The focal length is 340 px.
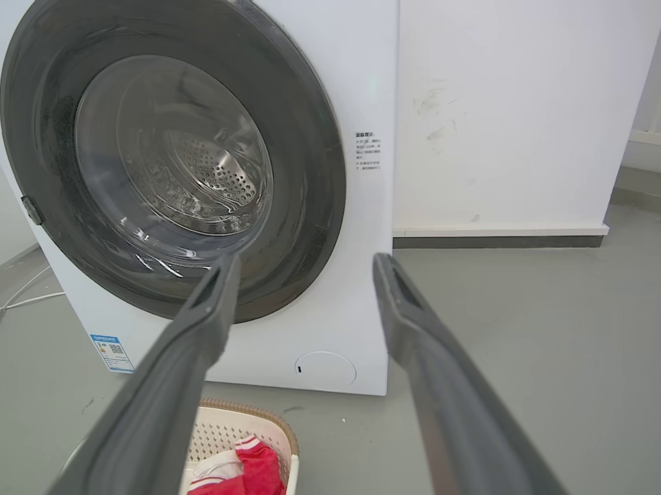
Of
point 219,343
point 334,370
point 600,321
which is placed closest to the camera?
point 219,343

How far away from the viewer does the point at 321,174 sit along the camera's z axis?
15.69 inches

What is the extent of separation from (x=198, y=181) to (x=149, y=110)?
12.4 centimetres

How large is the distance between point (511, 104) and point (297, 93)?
796 millimetres

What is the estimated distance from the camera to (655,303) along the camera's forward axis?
2.885 ft

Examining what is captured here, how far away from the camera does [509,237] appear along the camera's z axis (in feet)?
3.670

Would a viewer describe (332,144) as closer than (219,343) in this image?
No

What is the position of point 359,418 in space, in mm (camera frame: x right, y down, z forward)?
(53, 329, 661)

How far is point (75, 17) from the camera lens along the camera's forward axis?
0.345m

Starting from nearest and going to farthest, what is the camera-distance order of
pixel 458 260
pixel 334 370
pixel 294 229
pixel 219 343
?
1. pixel 219 343
2. pixel 294 229
3. pixel 334 370
4. pixel 458 260

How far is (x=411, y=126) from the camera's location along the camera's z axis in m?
0.973

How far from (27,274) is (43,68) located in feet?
3.837

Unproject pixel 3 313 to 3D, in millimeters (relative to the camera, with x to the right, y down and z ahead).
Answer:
(-1058, 217, 987)

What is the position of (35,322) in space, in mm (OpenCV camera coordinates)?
(-897, 231, 942)

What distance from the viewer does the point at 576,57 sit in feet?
2.826

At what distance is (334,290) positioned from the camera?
21.22 inches

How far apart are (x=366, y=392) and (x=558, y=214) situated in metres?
0.825

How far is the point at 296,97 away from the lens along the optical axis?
35.9cm

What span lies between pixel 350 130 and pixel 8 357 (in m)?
1.080

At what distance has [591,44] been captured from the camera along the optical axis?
845mm

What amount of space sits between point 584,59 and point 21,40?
113.5 cm

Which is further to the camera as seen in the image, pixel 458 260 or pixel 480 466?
pixel 458 260
